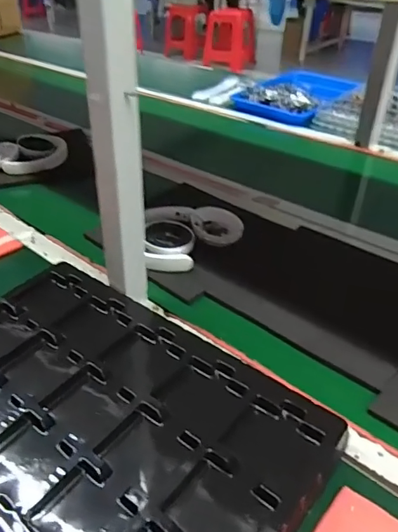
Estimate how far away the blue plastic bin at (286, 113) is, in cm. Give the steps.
Edge pixels: (231, 105), (359, 85)
Real span ≈ 36.4 cm
Apparent span = √((359 - 231)² + (105 - 85)²) = 130 px
Focal length ≈ 480 px
Depth = focal length · real span / apparent span = 480 · 36.4 / 130 = 134.4 cm
